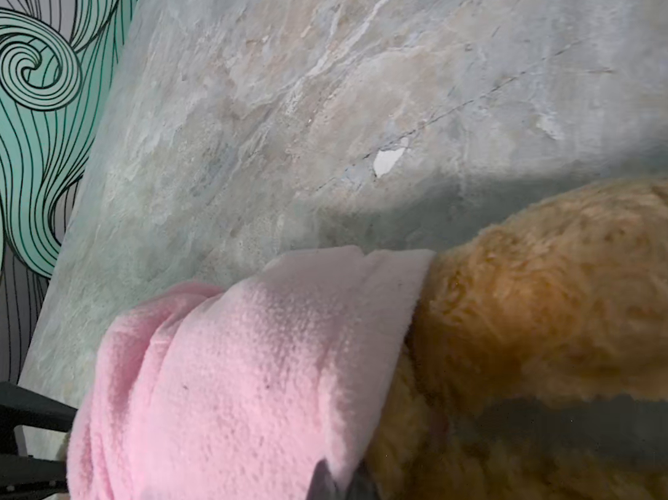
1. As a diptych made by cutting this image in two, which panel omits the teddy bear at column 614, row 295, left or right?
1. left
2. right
1. left
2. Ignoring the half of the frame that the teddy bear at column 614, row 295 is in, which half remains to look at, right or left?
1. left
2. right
1. left
